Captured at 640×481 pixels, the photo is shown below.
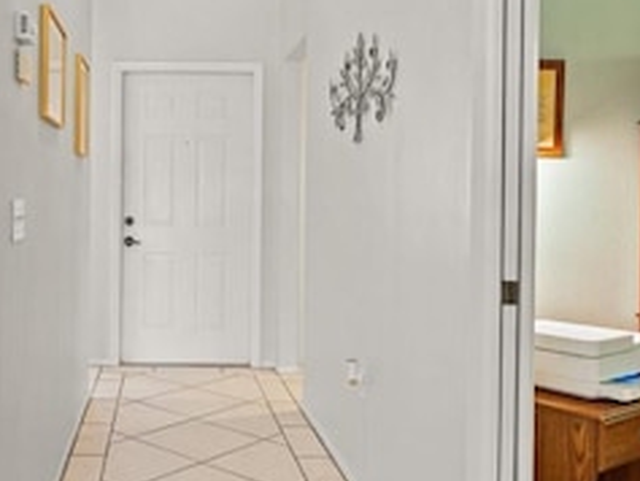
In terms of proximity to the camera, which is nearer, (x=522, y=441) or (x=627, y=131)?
(x=522, y=441)

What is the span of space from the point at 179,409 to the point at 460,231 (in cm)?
248

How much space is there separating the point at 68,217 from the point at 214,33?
2.28m

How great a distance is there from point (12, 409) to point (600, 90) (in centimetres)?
234

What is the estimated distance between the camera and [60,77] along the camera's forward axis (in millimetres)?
2736

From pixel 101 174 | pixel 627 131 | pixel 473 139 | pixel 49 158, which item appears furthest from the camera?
pixel 101 174

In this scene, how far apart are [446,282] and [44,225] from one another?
1.31 metres

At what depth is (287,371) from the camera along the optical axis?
201 inches

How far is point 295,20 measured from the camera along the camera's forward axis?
4.43 metres

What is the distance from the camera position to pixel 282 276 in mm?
5105

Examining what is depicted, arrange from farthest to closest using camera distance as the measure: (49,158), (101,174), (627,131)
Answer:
1. (101,174)
2. (627,131)
3. (49,158)

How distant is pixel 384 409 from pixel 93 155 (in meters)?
2.92

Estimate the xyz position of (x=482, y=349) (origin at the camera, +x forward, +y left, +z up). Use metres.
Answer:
(1.96, -0.36, -0.26)

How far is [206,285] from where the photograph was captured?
16.7 ft

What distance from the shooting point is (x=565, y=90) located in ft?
9.83

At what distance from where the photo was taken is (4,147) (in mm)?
1818

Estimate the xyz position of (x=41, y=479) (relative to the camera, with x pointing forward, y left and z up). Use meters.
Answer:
(2.52, 0.96, -0.82)

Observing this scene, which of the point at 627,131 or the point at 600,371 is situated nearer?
the point at 600,371

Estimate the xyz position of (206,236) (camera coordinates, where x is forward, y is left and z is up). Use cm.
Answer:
(507, 79, 3)

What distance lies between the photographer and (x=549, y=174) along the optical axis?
119 inches

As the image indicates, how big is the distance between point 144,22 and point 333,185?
2185 mm

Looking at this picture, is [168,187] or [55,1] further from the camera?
[168,187]

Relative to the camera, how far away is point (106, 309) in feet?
16.0
